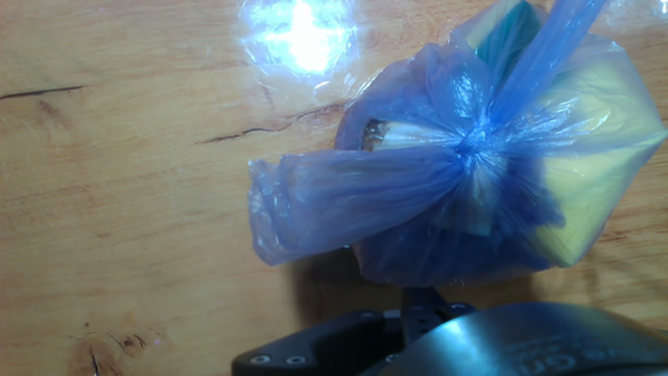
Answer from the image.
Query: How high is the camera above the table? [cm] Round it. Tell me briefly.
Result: It's 41 centimeters up.
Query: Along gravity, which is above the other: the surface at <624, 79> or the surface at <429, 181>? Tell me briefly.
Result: The surface at <429, 181> is higher.
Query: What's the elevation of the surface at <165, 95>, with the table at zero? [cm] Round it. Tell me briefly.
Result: It's 0 centimeters up.
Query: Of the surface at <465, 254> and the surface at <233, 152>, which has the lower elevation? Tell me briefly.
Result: It's the surface at <233, 152>.
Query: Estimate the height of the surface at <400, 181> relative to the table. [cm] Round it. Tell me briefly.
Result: It's 17 centimeters up.
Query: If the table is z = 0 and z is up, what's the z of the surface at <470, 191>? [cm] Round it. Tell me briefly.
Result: Its height is 11 centimeters.
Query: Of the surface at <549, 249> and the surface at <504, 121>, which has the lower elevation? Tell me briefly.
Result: It's the surface at <549, 249>.
